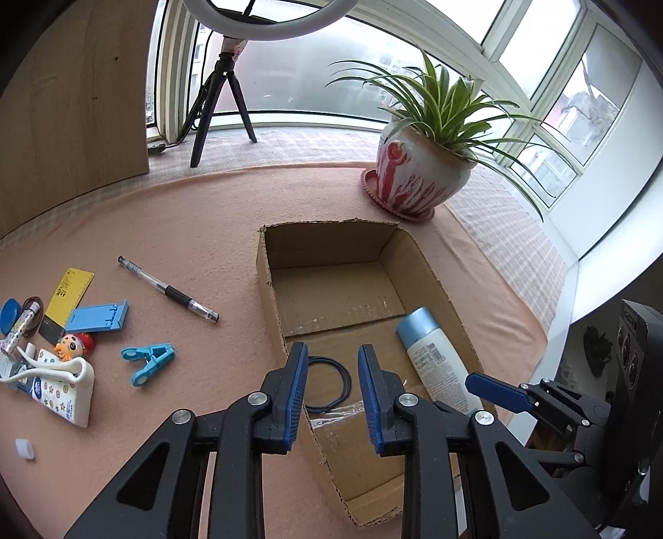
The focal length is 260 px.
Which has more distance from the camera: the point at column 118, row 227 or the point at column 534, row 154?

The point at column 534, row 154.

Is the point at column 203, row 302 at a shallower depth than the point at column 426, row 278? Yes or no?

Yes.

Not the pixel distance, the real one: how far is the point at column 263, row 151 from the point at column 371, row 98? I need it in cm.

Around 40.0 cm.

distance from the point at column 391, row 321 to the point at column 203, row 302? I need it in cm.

Around 20.2 cm.

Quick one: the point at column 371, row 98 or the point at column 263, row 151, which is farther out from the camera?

The point at column 371, row 98.

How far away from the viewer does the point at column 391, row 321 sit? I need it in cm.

Around 28.0 cm.

